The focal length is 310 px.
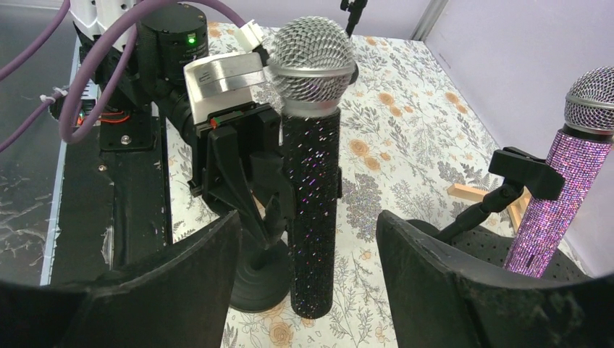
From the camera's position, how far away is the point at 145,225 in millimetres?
410

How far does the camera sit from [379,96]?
0.707m

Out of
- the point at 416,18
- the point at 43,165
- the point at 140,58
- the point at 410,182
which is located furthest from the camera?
the point at 416,18

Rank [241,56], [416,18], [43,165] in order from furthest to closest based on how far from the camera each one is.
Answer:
[416,18] → [43,165] → [241,56]

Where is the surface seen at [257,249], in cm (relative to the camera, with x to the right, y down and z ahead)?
(-6.9, 9.3, 41.0)

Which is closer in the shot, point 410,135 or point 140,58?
point 140,58

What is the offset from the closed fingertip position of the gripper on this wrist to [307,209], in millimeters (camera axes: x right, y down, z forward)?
(-1, 3, 66)

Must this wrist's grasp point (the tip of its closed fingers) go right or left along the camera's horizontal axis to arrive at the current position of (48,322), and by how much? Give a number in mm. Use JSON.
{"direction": "left", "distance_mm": 37}

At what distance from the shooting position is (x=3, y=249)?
35.1cm

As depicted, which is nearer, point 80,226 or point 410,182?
point 80,226

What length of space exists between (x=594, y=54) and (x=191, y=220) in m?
0.747

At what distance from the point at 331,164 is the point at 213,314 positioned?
0.401 ft

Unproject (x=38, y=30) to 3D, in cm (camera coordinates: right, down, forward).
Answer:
(-48.2, -26.2, 55.1)

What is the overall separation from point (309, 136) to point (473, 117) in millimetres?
708

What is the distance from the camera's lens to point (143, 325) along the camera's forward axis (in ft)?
0.207

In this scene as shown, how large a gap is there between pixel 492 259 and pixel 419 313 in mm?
494

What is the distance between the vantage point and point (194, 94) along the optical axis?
0.247m

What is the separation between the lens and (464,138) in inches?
27.71

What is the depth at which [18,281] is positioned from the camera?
13.35 inches

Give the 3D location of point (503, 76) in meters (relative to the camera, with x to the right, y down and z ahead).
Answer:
(0.451, -0.235, 0.722)

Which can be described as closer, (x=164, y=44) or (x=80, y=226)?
(x=164, y=44)

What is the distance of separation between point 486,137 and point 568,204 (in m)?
0.484

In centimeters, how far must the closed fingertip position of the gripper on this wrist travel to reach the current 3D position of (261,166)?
11.5

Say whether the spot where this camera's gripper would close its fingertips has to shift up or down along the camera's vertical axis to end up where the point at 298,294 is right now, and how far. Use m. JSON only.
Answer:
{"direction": "down", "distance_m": 0.079}

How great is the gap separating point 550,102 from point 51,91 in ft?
2.994

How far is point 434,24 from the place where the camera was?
0.899 m

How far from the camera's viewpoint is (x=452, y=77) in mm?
845
